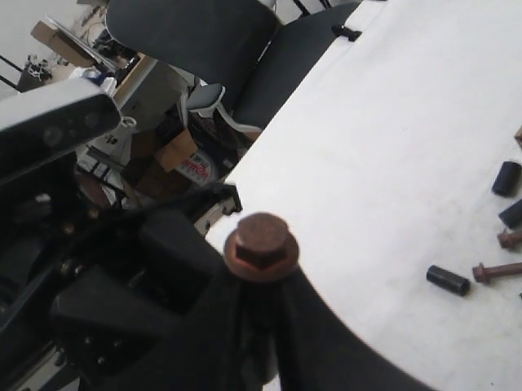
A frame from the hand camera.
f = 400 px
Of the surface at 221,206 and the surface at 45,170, the surface at 45,170 is higher.
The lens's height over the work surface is 38.7 cm.
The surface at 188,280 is 28.7 cm above the work surface.
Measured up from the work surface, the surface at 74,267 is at 31.9 cm.
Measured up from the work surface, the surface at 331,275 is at 0.0 cm.
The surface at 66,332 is 31.8 cm above the work surface.
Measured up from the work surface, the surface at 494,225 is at 0.0 cm.
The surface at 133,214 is 30.6 cm above the work surface.
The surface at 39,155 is 34.9 cm above the work surface.
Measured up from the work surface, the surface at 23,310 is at 33.0 cm.
